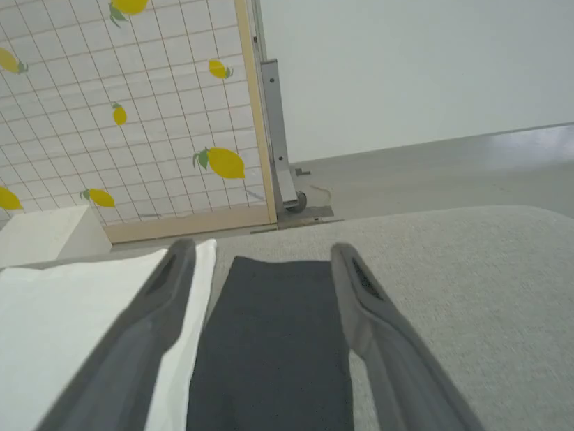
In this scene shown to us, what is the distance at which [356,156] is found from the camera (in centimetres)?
108.0

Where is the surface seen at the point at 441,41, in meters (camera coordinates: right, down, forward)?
(0.374, -0.424, 0.872)

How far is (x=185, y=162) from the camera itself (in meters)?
0.797

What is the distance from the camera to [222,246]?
339mm

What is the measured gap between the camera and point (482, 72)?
0.928 meters

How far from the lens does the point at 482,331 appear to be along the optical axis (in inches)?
9.54

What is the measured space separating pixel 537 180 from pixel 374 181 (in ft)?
1.380

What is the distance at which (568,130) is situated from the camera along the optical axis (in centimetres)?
115.9

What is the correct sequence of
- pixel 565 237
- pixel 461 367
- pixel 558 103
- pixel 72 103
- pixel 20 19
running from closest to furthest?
pixel 461 367, pixel 565 237, pixel 20 19, pixel 72 103, pixel 558 103

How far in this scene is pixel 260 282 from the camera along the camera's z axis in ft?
0.920

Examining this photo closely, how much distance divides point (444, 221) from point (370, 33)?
2.179ft

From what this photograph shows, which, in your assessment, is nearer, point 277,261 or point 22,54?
point 277,261

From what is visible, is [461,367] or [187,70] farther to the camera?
[187,70]

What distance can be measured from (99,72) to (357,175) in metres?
0.753

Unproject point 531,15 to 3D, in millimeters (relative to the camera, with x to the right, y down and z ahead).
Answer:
(581, -476, 855)

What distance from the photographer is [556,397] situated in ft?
0.681

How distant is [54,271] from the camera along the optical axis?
327 millimetres

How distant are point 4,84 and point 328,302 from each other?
802mm

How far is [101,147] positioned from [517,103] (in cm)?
109.3

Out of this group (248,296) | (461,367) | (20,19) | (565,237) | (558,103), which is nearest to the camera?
(461,367)

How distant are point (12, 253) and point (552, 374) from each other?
93.6 cm

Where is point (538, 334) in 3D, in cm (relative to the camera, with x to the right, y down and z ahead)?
(16.7, 7.9, 24.1)
